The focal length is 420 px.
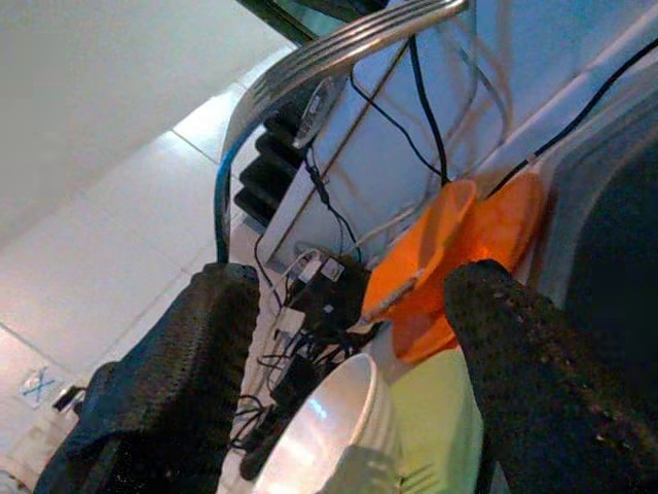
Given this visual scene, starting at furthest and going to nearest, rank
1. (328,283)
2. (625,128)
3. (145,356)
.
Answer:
(328,283) > (625,128) > (145,356)

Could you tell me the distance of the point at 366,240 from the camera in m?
0.701

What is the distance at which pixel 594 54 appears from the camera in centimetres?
37.0

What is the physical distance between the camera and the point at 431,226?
484 mm

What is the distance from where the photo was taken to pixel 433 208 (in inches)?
19.04

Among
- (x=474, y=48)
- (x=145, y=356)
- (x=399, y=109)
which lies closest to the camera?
(x=145, y=356)

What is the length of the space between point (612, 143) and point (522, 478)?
35.0 centimetres

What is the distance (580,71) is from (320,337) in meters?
0.530

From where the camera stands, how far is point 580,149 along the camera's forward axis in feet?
1.199

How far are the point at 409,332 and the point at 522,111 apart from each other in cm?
26.6

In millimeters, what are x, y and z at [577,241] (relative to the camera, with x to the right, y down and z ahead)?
(184, 1, 301)

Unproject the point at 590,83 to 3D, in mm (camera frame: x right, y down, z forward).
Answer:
(246, -146, 382)

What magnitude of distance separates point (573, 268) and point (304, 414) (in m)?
0.251

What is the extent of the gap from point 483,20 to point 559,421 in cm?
41.9

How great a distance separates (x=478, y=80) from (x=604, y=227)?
21.0 centimetres

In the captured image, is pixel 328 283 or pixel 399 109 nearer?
pixel 399 109

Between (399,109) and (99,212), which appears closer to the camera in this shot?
(399,109)

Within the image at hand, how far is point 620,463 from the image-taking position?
0.176ft

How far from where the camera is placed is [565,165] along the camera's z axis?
37.1cm

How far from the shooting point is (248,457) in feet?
2.158

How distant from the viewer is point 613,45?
35.8cm

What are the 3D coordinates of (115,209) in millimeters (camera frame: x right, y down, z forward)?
(-478, -68, 913)

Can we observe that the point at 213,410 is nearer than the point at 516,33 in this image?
Yes
